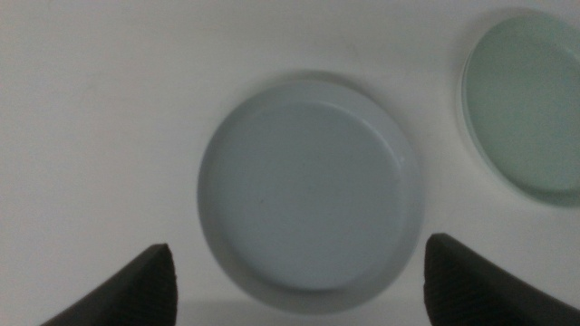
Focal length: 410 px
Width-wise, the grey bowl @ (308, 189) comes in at 185 millimetres.
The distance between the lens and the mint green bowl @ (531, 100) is 388 millimetres.
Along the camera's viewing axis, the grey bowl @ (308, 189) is 333 millimetres out.
